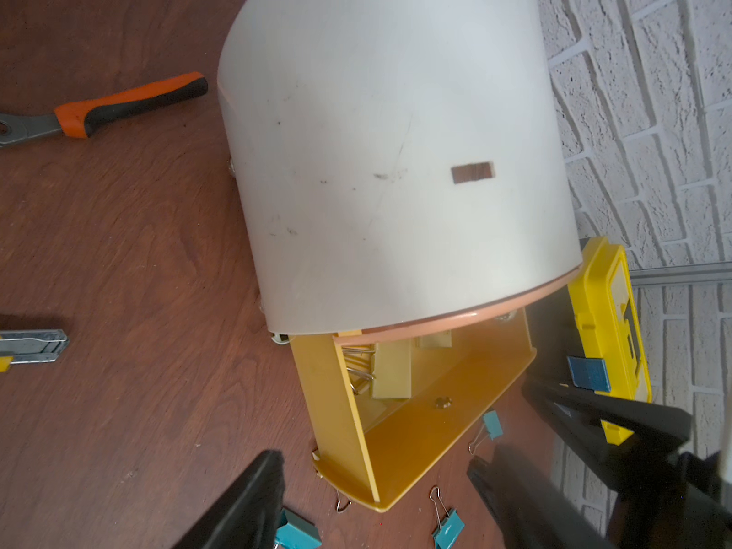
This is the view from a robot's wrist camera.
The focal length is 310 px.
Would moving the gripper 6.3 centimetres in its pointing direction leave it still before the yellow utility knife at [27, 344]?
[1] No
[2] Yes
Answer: [2]
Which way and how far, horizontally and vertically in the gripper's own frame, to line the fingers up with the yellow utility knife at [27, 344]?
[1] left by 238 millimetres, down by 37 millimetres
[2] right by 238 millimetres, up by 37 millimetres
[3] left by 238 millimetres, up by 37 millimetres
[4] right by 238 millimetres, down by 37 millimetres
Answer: [1]
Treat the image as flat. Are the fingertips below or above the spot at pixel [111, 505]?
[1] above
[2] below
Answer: [1]
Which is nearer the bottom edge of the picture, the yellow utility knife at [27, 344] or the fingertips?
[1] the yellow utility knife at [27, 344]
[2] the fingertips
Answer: [2]
